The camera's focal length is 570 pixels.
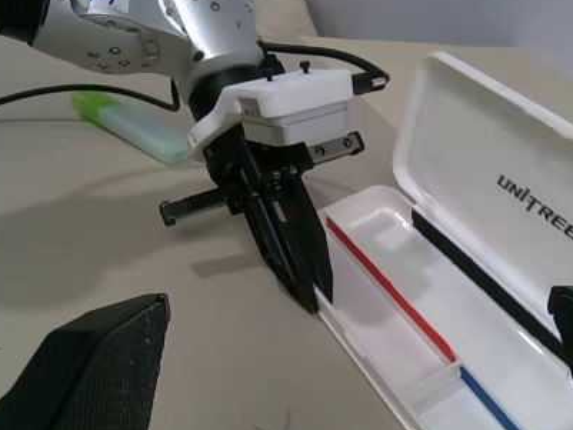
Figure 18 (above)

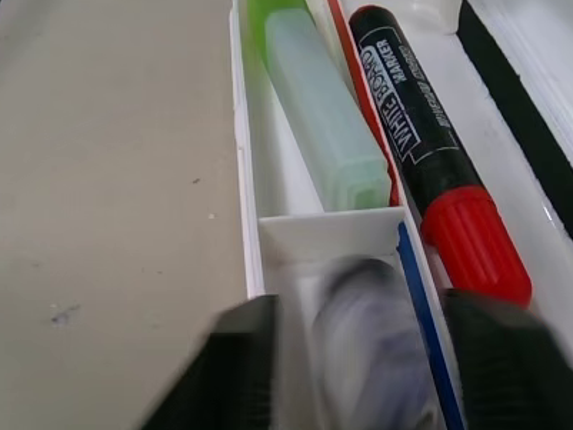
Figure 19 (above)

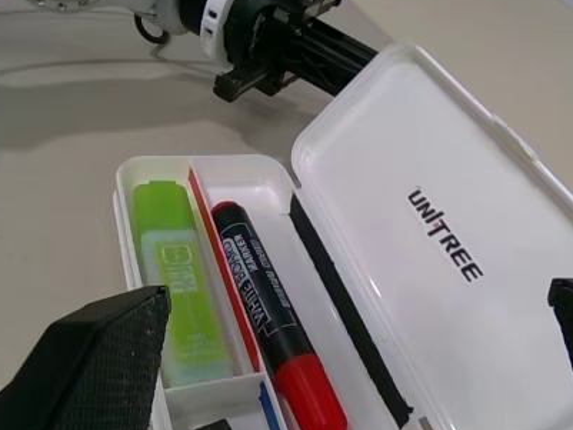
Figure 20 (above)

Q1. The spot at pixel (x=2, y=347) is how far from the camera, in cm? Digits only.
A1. 20.6

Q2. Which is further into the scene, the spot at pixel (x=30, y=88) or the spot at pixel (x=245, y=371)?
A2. spot at pixel (x=30, y=88)

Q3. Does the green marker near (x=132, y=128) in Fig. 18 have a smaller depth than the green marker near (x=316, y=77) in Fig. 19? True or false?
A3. False.

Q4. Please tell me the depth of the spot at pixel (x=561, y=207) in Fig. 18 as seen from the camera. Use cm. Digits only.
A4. 28.3

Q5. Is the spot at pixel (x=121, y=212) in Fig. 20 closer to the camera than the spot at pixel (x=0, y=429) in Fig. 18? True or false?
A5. False.

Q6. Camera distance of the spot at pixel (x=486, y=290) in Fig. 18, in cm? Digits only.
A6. 33.3

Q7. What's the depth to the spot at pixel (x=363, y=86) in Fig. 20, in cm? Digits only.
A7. 28.6

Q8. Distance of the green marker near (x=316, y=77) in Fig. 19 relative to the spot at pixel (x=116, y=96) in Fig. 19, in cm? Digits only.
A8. 7.5

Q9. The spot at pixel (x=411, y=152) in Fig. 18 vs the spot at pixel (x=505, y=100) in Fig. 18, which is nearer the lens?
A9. spot at pixel (x=505, y=100) in Fig. 18

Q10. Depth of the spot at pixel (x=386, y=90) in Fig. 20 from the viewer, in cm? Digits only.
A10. 27.7

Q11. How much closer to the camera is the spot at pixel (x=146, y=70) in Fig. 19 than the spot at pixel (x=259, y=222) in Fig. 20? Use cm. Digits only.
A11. 7.7

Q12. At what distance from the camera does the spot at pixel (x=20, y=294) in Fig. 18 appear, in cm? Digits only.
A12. 30.3

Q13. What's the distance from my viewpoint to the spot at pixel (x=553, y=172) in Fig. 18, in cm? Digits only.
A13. 28.2

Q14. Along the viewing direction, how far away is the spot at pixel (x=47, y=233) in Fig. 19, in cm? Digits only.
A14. 15.5

